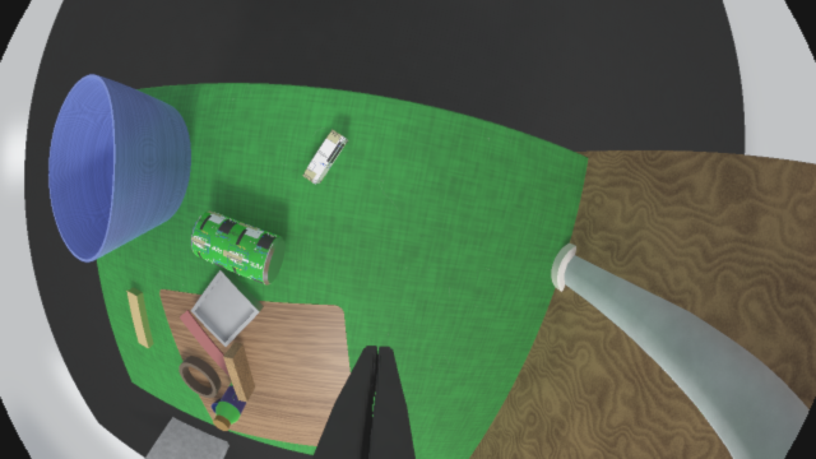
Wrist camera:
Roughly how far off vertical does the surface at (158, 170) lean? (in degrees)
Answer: 6 deg
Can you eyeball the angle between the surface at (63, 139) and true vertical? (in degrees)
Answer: 4 deg
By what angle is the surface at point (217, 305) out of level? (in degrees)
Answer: 0 deg
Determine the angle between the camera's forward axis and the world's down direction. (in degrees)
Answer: 13 deg
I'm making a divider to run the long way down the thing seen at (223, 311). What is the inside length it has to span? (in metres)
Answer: 0.105 m
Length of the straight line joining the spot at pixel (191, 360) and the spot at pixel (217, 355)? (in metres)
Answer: 0.071 m
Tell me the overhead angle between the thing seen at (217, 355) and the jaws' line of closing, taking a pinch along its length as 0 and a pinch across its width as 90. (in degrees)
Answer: 57 deg
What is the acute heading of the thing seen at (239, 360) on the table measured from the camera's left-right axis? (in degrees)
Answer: 86 deg
